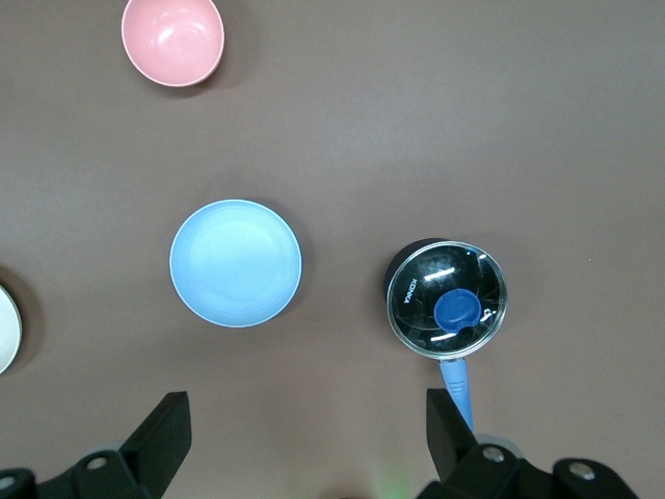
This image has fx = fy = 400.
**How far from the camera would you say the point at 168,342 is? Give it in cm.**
65.7 centimeters

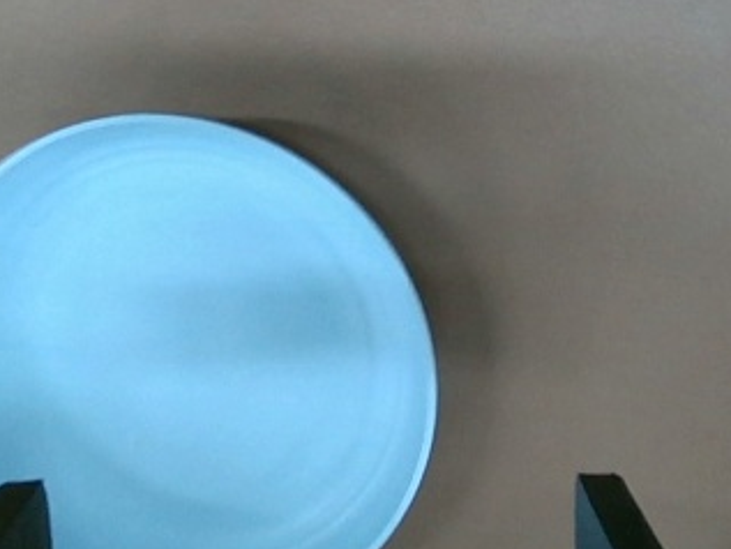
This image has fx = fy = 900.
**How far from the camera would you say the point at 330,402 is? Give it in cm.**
34.0 centimeters

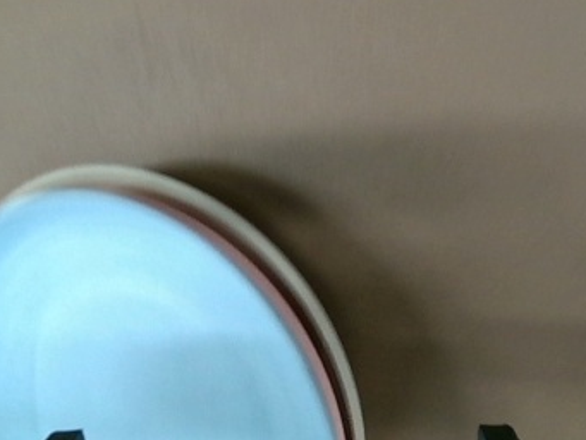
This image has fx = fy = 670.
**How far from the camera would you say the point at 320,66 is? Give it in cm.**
22.6 centimeters

